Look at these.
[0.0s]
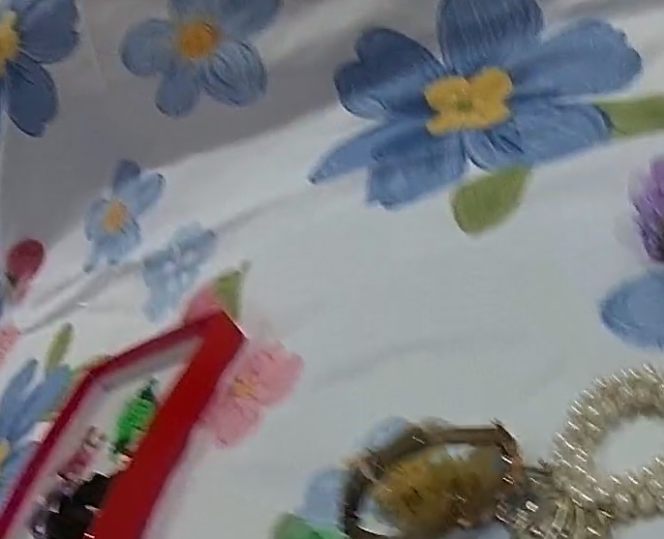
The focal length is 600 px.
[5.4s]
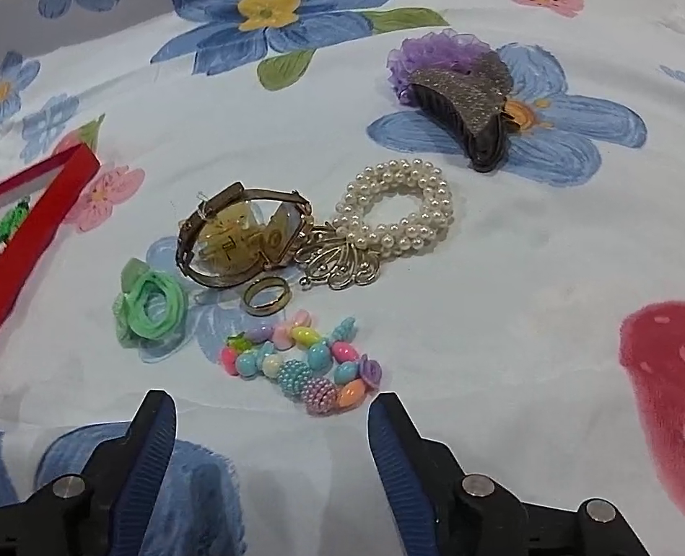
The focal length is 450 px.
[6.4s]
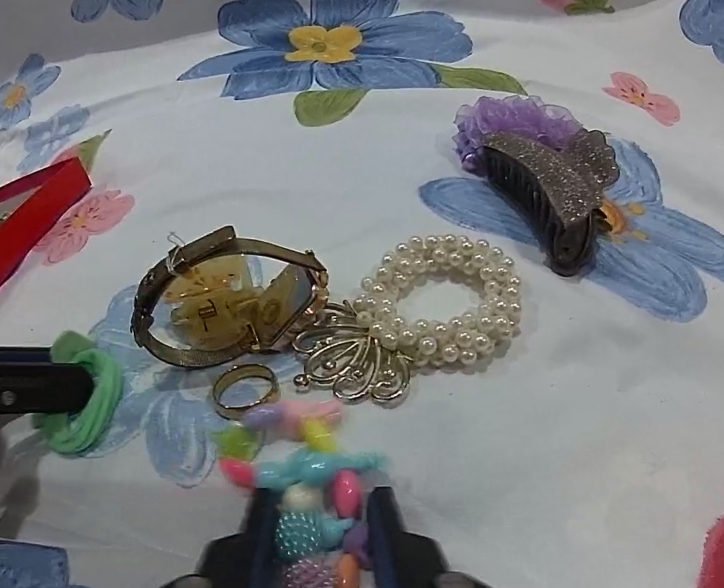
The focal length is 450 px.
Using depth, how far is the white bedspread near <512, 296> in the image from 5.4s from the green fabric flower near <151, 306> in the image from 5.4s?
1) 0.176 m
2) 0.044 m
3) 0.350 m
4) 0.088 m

1) 0.176 m

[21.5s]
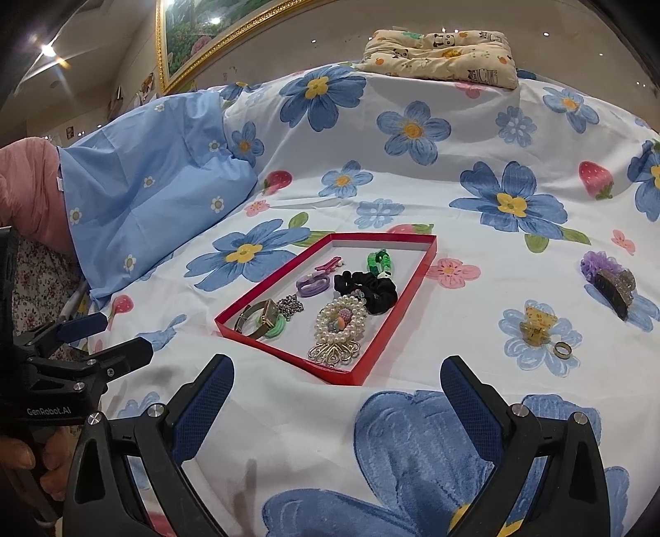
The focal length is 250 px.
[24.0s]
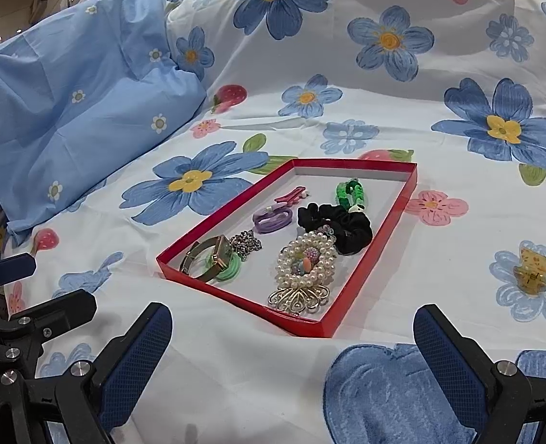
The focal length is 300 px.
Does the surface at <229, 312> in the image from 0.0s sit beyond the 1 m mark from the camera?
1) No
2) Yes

1) No

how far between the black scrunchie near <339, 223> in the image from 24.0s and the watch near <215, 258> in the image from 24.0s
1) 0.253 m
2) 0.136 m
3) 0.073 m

2) 0.136 m

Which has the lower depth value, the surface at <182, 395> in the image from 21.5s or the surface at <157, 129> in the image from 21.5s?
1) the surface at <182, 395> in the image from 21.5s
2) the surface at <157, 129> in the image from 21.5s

1) the surface at <182, 395> in the image from 21.5s

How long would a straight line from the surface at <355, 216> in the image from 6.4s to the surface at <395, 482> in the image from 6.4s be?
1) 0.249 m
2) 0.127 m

2) 0.127 m

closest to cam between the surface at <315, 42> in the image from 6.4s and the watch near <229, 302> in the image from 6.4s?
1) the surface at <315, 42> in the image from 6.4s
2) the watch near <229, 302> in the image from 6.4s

2) the watch near <229, 302> in the image from 6.4s

